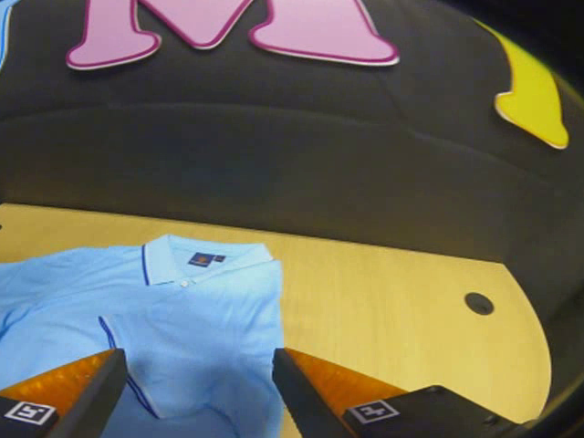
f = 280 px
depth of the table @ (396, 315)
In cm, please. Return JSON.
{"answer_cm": 34.0}
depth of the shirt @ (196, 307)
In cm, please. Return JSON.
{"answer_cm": 27.5}
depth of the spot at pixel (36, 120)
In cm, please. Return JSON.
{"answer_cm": 24.8}
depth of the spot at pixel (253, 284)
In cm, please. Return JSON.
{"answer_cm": 32.5}
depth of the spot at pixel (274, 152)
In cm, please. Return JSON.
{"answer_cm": 34.7}
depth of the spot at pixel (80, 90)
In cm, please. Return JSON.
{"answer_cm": 23.4}
